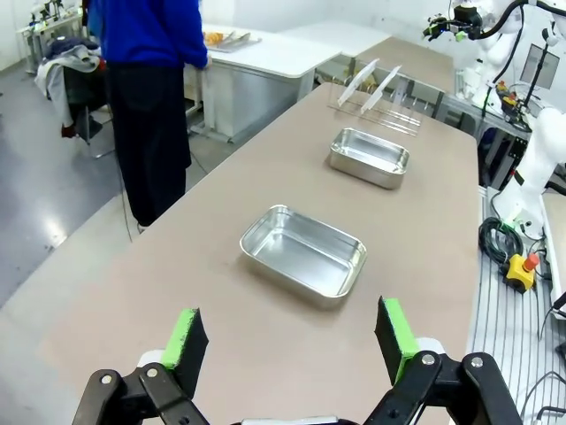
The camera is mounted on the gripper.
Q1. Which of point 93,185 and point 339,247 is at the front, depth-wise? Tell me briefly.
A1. From the camera's viewpoint, the closer of point 93,185 and point 339,247 is point 339,247.

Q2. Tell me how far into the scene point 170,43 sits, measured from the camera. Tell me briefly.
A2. In this image, the depth of point 170,43 is roughly 89.4 cm.

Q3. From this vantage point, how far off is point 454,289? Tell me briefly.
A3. Measured from the camera, point 454,289 is 52.7 cm away.

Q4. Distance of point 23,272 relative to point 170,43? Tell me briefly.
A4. The actual distance between point 170,43 and point 23,272 is close to 150.4 cm.

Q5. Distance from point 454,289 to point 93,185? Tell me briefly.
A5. distance from point 93,185 to point 454,289 is roughly 216.8 cm

